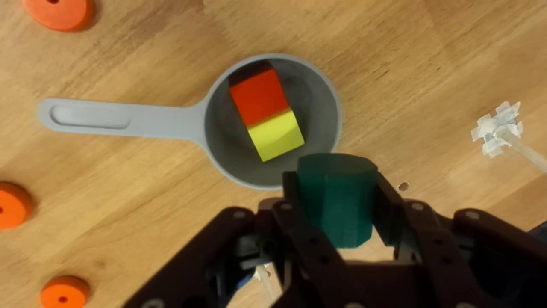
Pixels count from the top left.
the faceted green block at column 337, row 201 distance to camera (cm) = 14.4
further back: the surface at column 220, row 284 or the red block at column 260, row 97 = red block at column 260, row 97
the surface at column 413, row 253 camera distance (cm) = 10.0
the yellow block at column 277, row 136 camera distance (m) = 0.219
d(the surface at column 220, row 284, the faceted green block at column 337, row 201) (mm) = 68
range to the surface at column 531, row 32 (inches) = 10.0
